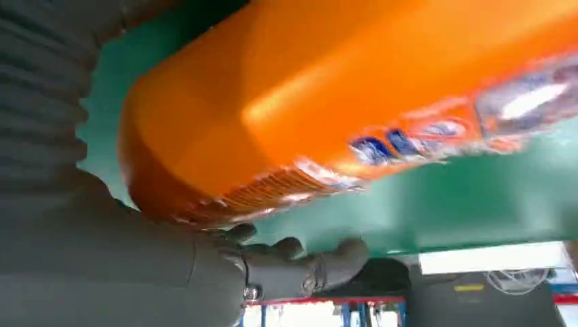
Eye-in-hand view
- The surface at <442, 287> or the surface at <531, 293>: which one is nearer the camera? Answer in a sentence.
- The surface at <531, 293> is closest.
- How far from the camera would you say the surface at <410, 289> is? Answer in a sentence.
- It's 33.5 inches away.
- Tell me if the surface at <525, 298> is beyond 22 inches from the camera. Answer yes or no.
- yes
- What is the depth value of the surface at <372, 282>? Tell me briefly.
- Estimated at 30.8 inches.
